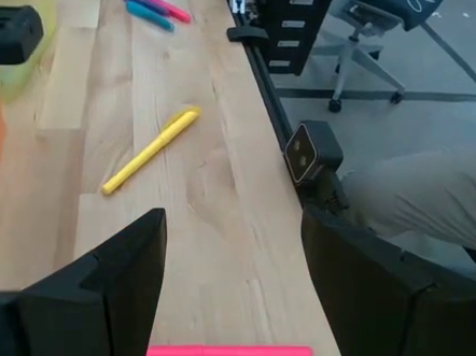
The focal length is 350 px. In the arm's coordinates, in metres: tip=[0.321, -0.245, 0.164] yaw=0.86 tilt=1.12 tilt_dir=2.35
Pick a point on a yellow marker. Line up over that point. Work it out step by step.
Yellow marker: at (151, 148)
Spot straight below the gripper: below the image
Gap right in the image ≈ -0.041 m
Gap up in the image ≈ 0.177 m
Image right, in the arm's axes = (cos(yaw), sin(yaw)) = (cos(0.86), sin(0.86)) = (0.652, 0.758)
Image up, in the arm's axes = (-sin(yaw), cos(yaw)) = (-0.758, 0.652)
Move = gap right × image right + gap up × image up = -0.041 × (0.652, 0.758) + 0.177 × (-0.758, 0.652) = (-0.161, 0.084) m
Goal = tip + move = (0.321, -0.245) + (-0.161, 0.084) = (0.160, -0.161) m
Distance to move = √((-0.161)² + 0.084²) = 0.182 m
Lined up before moving (within 0.02 m)? 0.182 ≥ 0.02, so no
